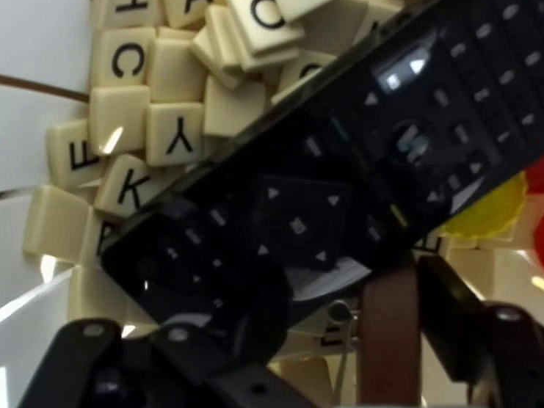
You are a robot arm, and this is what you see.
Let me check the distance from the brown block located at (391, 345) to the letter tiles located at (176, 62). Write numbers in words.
Ten centimetres

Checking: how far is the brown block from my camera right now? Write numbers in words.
Fifteen centimetres

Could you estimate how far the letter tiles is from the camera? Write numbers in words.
Sixteen centimetres

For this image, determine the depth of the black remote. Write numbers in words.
Fourteen centimetres

